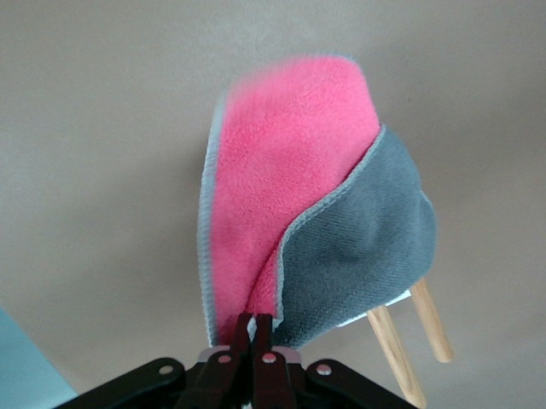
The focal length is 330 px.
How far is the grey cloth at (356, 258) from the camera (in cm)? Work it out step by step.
True span ≈ 7.0 cm
Edges: (305, 211), (396, 296)
Span in the image = sqrt((396 - 305)^2 + (296 - 211)^2) = 125 px
Distance from the camera = focal length * true span / span in the image = 330 * 7.0 / 125 = 18.5 cm
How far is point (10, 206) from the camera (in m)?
0.299
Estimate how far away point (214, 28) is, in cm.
27.1
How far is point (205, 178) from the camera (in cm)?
18.6
